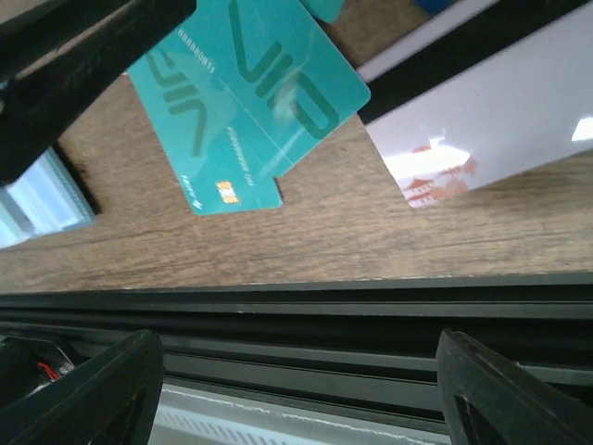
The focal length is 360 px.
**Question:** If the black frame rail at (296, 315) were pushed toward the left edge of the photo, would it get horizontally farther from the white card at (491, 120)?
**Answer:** yes

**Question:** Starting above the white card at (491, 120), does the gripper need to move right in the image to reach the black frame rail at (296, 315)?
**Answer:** no

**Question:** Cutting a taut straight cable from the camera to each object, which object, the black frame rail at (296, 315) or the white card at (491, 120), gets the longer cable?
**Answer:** the black frame rail

